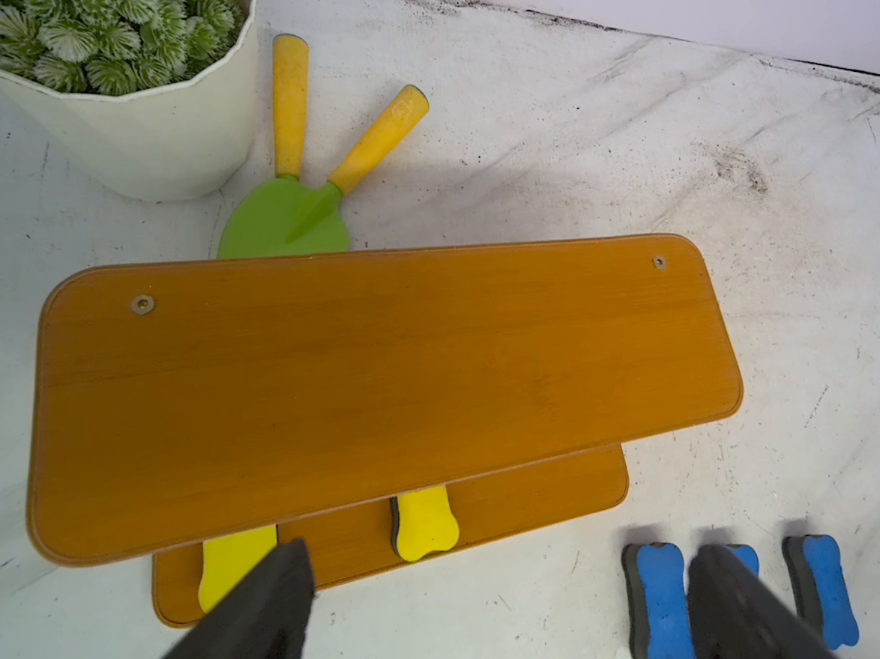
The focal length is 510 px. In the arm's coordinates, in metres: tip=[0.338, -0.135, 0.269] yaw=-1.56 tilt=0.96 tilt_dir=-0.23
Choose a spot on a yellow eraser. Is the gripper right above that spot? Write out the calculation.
Yellow eraser: at (426, 526)
Going straight down, the gripper lands at: (376, 556)
Offset right in the image ≈ 0.025 m
Offset up in the image ≈ 0.015 m
Image right, in the arm's axes = (cos(yaw), sin(yaw)) = (cos(-1.56), sin(-1.56)) = (0.011, -1.000)
Image up, in the arm's axes = (-sin(yaw), cos(yaw)) = (1.000, 0.011)
Move = offset right × image right + offset up × image up = 0.025 × (0.011, -1.000) + 0.015 × (1.000, 0.011) = (0.015, -0.025) m
New position = tip + move = (0.338, -0.135) + (0.015, -0.025) = (0.353, -0.160) m
Length of the move = √(0.015² + (-0.025)²) = 0.029 m
Lined up (within 0.02 m)? 0.029 ≥ 0.02, so no
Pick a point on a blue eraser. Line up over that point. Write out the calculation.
Blue eraser: at (661, 642)
Going straight down, the gripper lands at: (376, 556)
Offset right in the image ≈ 0.186 m
Offset up in the image ≈ -0.049 m
Image right, in the arm's axes = (cos(yaw), sin(yaw)) = (cos(-1.56), sin(-1.56)) = (0.011, -1.000)
Image up, in the arm's axes = (-sin(yaw), cos(yaw)) = (1.000, 0.011)
Move = offset right × image right + offset up × image up = 0.186 × (0.011, -1.000) + (-0.049) × (1.000, 0.011) = (-0.047, -0.187) m
New position = tip + move = (0.338, -0.135) + (-0.047, -0.187) = (0.291, -0.322) m
Length of the move = √((-0.047)² + (-0.187)²) = 0.193 m
Already lined up (within 0.02 m)? 0.193 ≥ 0.02, so no
